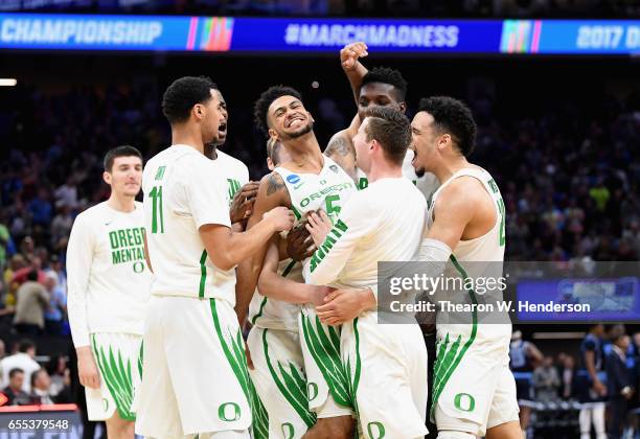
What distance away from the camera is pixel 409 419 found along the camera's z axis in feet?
18.4

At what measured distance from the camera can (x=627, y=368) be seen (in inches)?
581

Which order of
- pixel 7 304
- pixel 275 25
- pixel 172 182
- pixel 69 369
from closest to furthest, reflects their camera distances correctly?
1. pixel 172 182
2. pixel 69 369
3. pixel 7 304
4. pixel 275 25

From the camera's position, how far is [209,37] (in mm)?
21484

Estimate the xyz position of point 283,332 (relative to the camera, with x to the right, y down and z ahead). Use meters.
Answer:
(-0.22, 0.68, 6.47)

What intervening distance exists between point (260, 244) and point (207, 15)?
54.0ft

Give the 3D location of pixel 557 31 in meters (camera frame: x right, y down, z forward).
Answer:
(4.88, -3.85, 22.03)

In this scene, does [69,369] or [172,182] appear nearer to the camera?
[172,182]

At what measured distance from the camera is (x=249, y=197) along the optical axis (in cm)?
628

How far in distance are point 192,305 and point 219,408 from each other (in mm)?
560

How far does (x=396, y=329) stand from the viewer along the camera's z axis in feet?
18.8

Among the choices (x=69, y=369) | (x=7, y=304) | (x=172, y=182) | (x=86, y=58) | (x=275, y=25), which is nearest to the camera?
(x=172, y=182)

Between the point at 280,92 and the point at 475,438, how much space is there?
8.34ft

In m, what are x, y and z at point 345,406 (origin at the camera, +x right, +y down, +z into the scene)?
(0.14, 1.03, 5.92)

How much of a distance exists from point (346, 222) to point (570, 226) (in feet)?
53.7

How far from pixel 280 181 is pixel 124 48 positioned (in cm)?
1562

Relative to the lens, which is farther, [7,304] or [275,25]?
[275,25]

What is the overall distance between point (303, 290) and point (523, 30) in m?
17.1

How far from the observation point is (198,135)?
604cm

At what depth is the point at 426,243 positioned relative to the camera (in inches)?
227

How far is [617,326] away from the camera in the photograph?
15.5 metres

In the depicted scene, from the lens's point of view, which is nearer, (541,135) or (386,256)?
(386,256)

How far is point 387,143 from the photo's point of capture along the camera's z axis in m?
5.89
